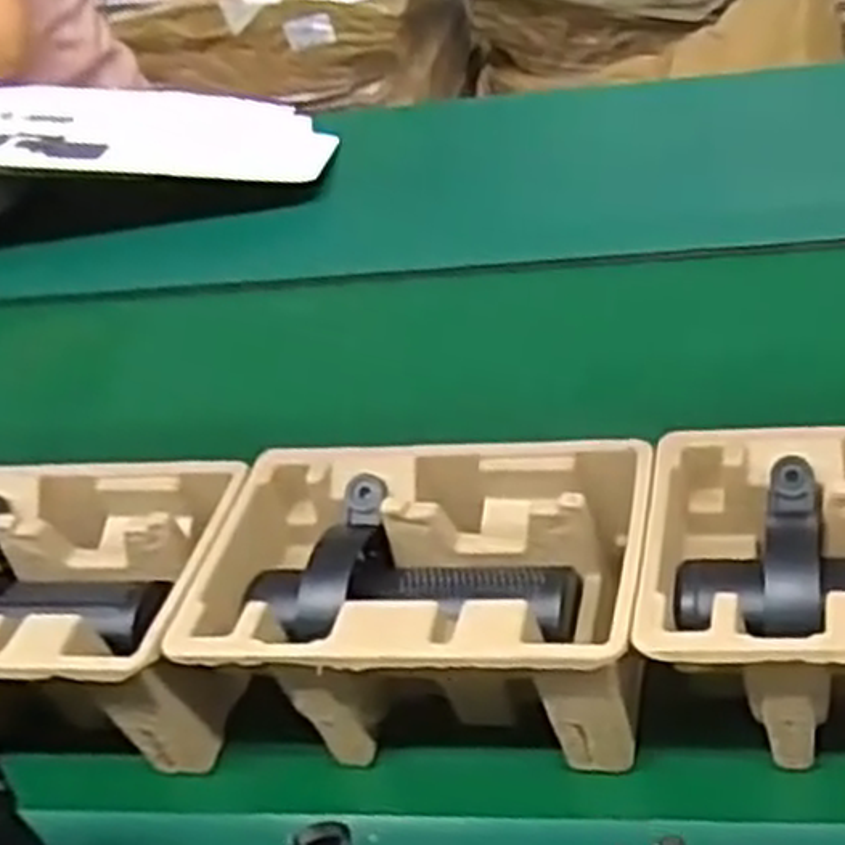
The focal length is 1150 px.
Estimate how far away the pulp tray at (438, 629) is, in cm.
60.4
